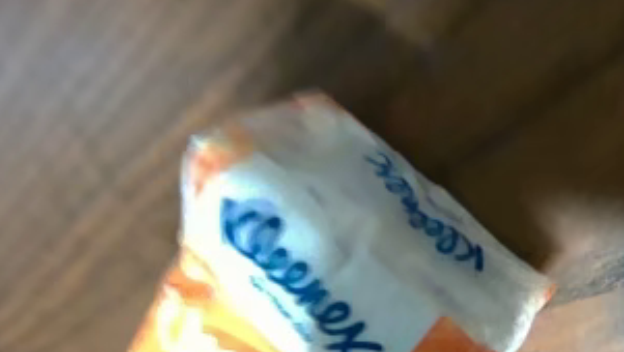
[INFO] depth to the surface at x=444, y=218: 9.2 cm
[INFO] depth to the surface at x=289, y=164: 8.9 cm
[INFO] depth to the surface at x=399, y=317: 8.4 cm
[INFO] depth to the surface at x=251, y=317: 9.4 cm
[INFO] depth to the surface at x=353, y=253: 8.5 cm
